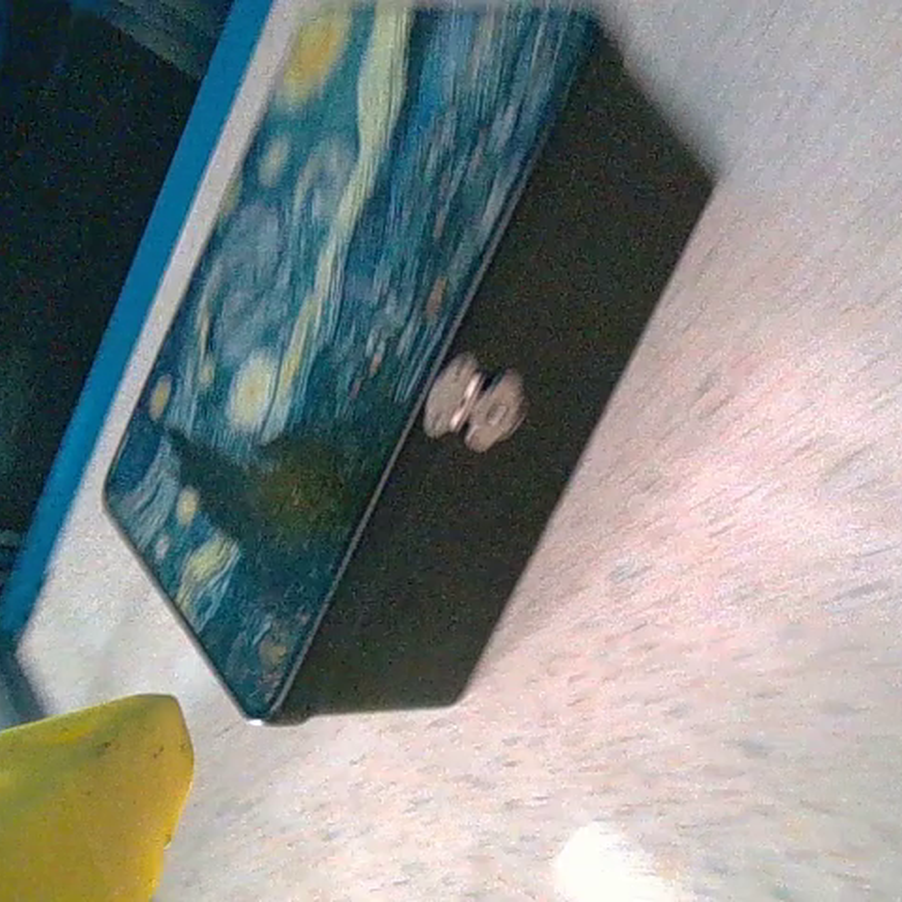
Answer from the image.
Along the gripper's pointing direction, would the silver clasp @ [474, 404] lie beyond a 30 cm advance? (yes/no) No
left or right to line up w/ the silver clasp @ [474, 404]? Left
